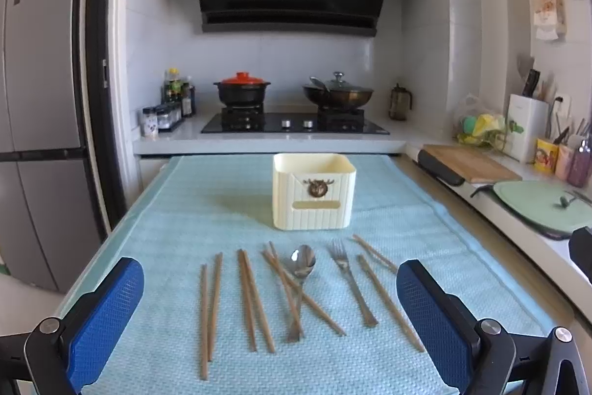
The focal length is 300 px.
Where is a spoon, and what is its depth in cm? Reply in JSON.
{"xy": [301, 258], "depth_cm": 48.8}
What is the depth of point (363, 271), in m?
0.480
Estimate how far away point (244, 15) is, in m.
1.313
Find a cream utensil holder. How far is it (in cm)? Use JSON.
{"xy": [313, 185], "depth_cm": 56.8}
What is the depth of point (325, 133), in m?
1.126
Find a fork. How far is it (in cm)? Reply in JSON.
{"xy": [337, 247], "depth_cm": 54.5}
